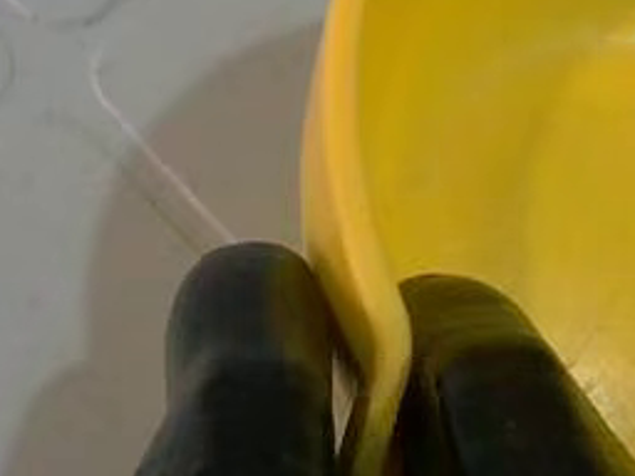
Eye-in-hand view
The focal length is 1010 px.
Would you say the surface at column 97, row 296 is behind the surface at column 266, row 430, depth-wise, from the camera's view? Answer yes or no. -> yes
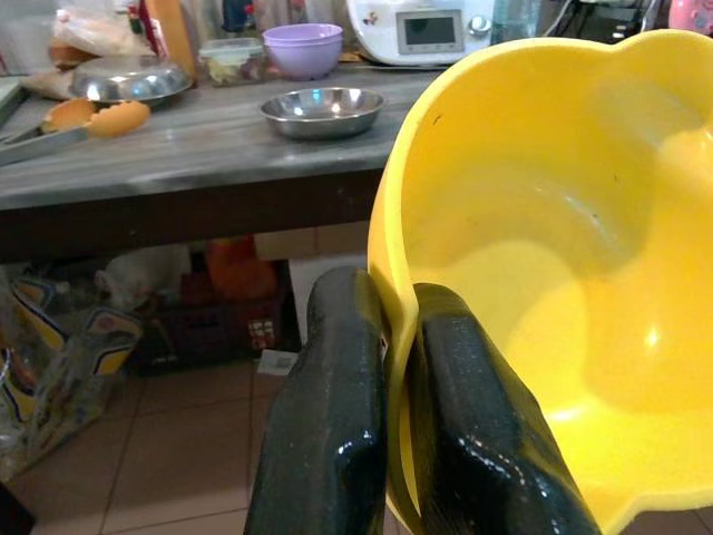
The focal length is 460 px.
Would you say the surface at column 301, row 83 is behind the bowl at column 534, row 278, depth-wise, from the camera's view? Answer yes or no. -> yes
